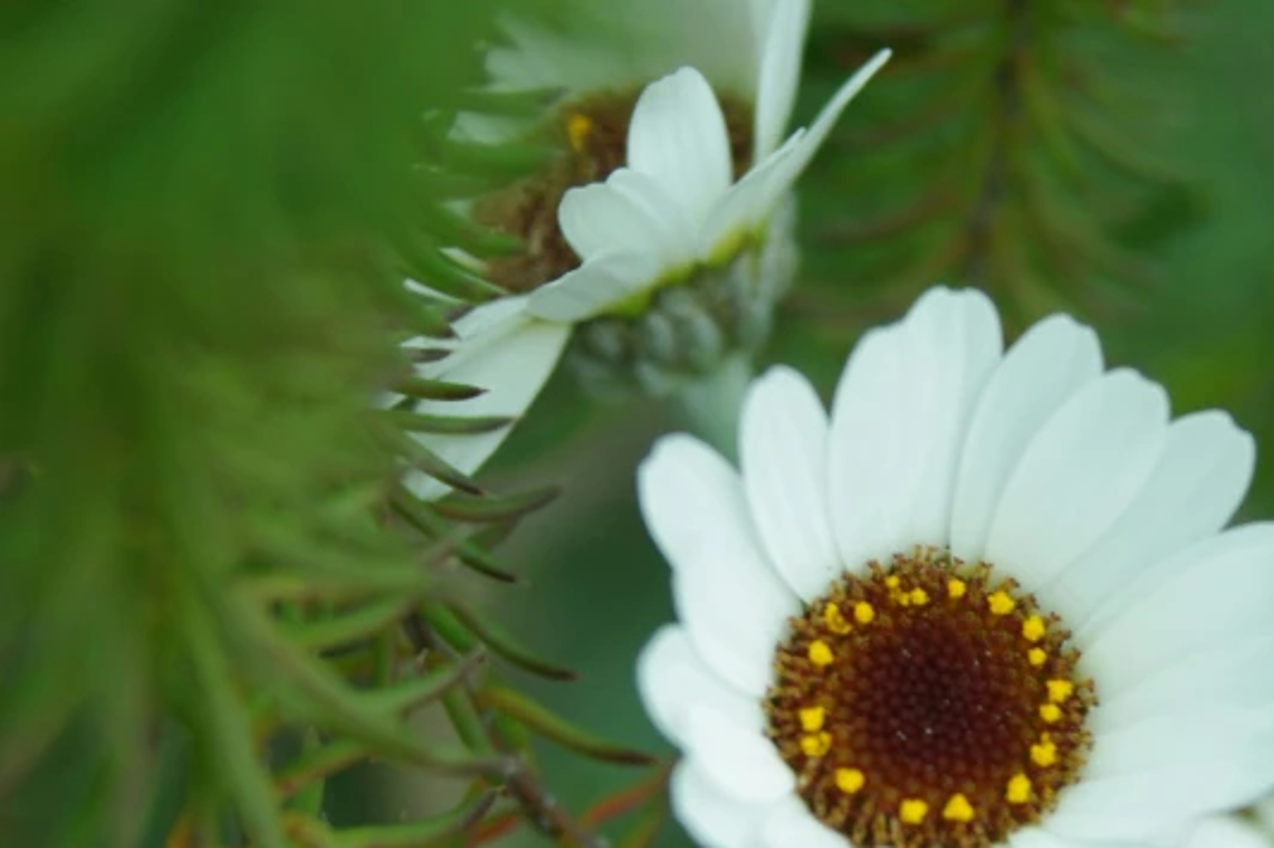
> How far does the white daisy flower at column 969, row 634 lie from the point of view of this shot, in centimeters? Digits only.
14.6
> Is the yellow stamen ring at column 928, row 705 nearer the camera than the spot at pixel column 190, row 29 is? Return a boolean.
false
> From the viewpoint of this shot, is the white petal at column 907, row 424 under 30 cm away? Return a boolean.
true
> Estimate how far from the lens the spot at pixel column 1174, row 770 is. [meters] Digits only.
0.134
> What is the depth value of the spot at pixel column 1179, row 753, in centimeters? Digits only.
13.5
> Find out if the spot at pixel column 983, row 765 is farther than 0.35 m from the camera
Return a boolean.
false
